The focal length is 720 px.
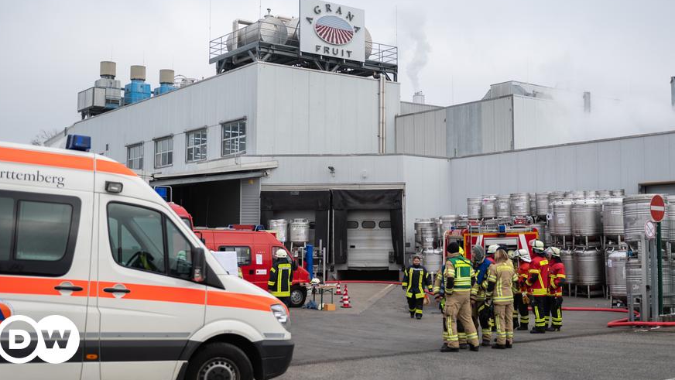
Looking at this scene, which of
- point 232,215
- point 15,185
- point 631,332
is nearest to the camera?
point 15,185

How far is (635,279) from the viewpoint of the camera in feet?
51.6

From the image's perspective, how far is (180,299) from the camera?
7.17 meters

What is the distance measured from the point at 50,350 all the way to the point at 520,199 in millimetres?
20974

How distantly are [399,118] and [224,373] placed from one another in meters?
30.7

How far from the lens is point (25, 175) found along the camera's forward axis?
6.73 metres

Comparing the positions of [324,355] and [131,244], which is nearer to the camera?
[131,244]

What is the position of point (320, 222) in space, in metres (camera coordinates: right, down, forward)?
(-0.68, 1.34, 29.47)

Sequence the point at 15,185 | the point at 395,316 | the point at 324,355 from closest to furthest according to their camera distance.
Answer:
1. the point at 15,185
2. the point at 324,355
3. the point at 395,316

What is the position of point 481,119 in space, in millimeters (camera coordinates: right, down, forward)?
(6773, -3305, 33587)

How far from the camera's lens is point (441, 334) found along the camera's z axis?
1422cm

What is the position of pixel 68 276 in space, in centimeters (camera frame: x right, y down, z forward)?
(-252, 81, 670)

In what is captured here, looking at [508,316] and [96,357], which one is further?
[508,316]

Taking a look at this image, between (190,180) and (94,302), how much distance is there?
25812mm

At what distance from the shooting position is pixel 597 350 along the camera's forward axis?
11.3 metres

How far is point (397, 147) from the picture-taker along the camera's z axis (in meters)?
37.3

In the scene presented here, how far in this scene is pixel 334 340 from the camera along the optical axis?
13129mm

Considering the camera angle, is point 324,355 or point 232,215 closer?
point 324,355

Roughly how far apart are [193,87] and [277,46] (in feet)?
17.2

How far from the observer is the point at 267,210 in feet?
97.2

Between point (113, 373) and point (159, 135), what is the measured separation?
35.6 m

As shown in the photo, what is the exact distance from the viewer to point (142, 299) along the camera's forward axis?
6994 millimetres

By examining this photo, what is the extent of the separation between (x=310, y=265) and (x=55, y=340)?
18181 millimetres
